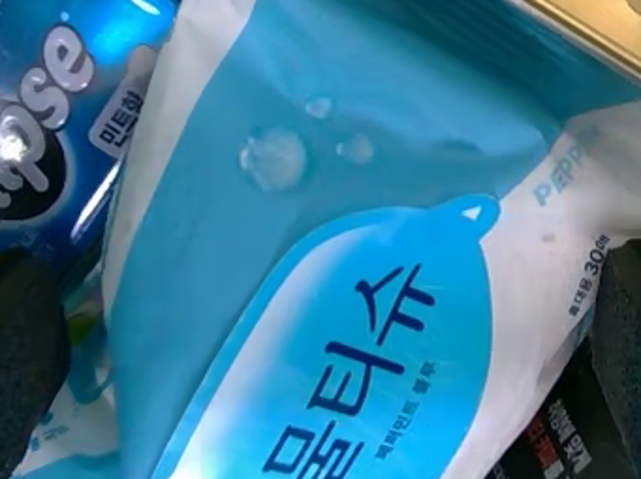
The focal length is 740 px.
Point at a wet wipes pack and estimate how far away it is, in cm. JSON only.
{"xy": [378, 194], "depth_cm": 9.9}
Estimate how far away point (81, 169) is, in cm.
12.3
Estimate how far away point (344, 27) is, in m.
0.095
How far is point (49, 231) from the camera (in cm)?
12.7
